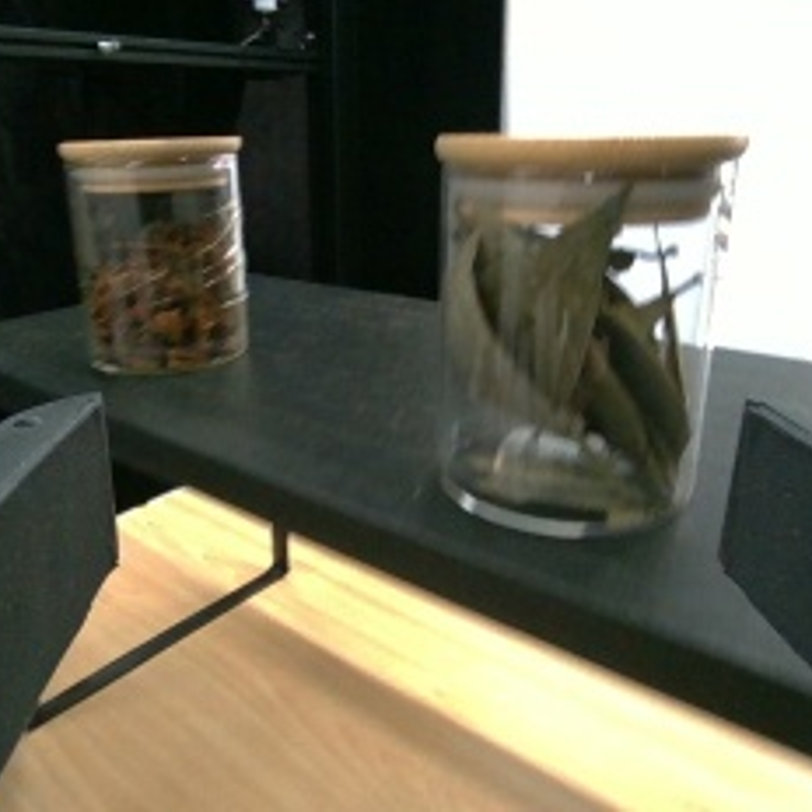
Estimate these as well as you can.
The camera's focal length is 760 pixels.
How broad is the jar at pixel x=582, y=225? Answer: About 5.7 cm across.
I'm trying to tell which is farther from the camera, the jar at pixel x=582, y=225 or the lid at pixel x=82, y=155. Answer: The lid.
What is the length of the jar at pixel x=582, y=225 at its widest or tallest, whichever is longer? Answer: I'd put the jar at pixel x=582, y=225 at 8.4 cm.
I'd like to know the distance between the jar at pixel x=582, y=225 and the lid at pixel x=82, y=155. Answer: roughly 19.3 cm
